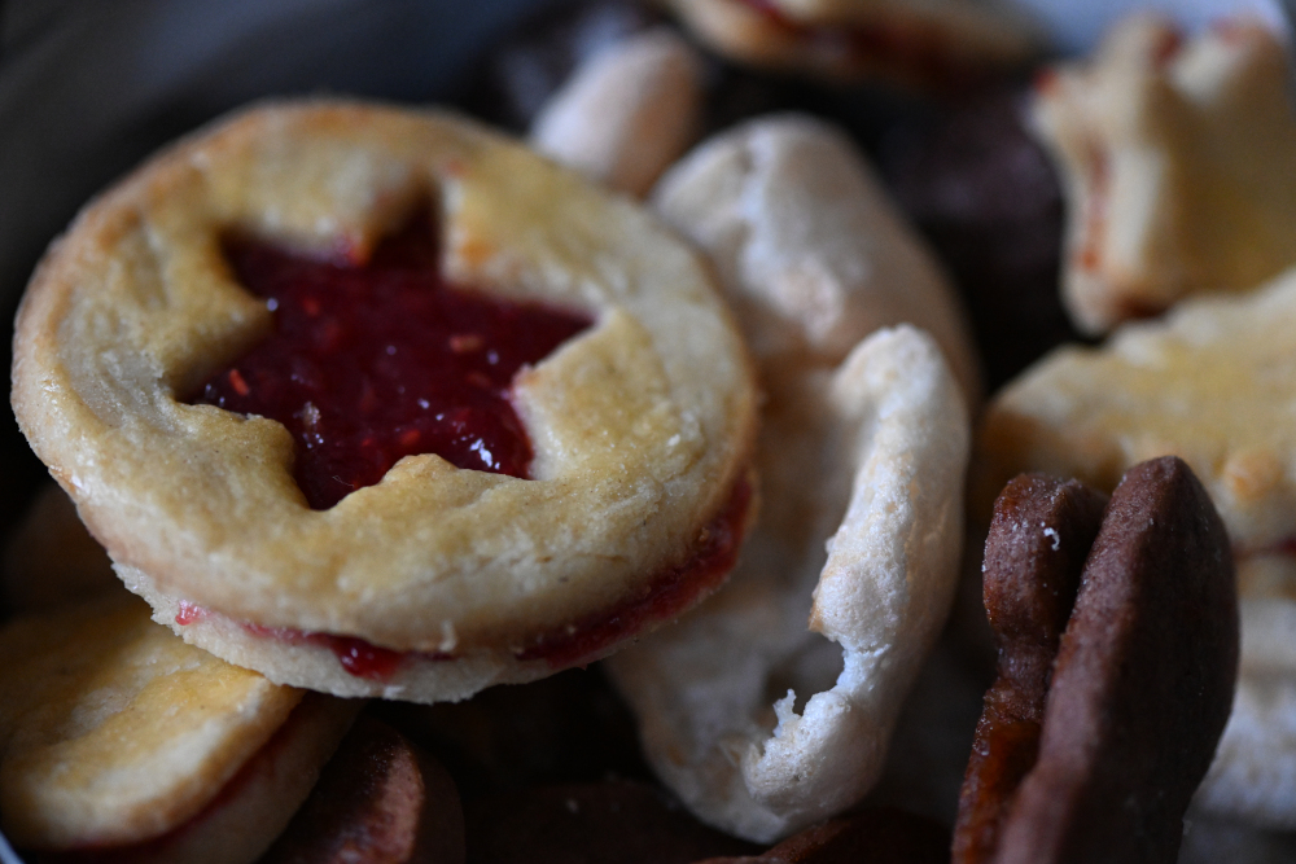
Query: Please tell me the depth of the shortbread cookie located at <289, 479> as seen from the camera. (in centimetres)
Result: 10.3 centimetres
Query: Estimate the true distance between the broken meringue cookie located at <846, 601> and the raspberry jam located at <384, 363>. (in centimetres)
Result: 3.5 centimetres
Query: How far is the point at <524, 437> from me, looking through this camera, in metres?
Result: 0.109 metres
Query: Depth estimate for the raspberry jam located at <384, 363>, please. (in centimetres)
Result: 11.1 centimetres
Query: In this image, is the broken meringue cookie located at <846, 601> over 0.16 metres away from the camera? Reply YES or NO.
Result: NO
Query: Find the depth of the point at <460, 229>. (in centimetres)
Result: 12.3 centimetres
